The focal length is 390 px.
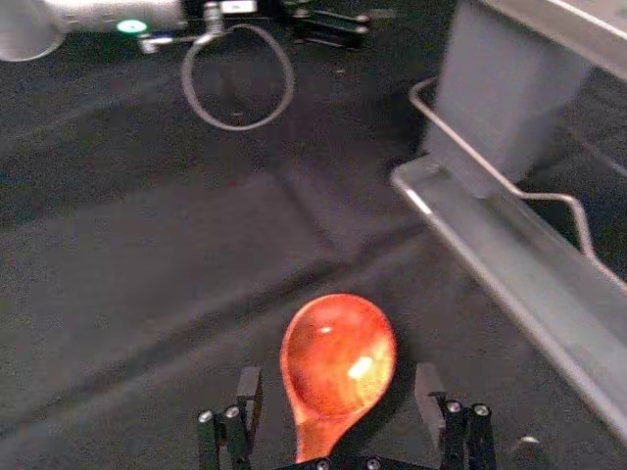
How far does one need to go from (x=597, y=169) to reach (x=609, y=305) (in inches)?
5.29

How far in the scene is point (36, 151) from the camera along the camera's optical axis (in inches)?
13.89

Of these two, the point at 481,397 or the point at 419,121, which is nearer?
the point at 481,397

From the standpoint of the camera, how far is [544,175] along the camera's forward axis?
31.6cm

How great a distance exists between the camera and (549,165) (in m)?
0.322

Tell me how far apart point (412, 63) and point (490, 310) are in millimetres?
281

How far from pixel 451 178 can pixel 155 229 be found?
235 mm

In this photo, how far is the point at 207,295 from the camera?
0.867 ft

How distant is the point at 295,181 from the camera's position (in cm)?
31.9

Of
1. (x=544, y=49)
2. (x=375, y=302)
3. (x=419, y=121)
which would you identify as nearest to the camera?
(x=544, y=49)

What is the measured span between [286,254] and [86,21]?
7.92 inches

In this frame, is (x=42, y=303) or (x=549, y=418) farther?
(x=42, y=303)

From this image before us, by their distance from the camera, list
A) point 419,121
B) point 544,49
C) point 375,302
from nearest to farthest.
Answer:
1. point 544,49
2. point 375,302
3. point 419,121

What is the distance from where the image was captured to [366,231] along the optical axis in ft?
0.947

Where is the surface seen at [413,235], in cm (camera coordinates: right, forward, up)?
(7.5, 28.5, 0.0)

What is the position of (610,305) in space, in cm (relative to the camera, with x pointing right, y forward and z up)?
(18.7, 23.9, -4.4)

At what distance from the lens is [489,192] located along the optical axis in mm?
240

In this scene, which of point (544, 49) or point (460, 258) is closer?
point (544, 49)

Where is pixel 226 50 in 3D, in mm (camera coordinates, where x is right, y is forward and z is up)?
(-98, 435, 210)

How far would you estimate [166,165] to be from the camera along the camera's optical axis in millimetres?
335

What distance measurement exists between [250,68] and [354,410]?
1.167 ft

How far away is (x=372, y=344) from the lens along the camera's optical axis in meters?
0.217

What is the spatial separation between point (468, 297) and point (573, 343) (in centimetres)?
6.3
